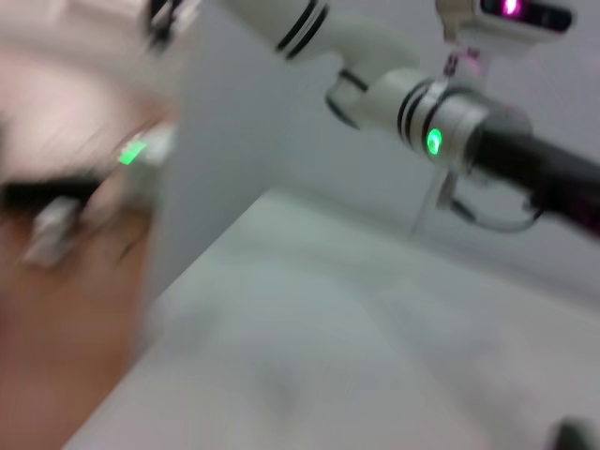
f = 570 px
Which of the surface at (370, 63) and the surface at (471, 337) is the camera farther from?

The surface at (471, 337).

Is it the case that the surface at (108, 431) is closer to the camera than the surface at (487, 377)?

Yes.

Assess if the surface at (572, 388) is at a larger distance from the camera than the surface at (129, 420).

Yes.

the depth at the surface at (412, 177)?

31.6in.

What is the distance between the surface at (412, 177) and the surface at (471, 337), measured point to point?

11.9in.

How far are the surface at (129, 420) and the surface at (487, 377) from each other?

12.3in.

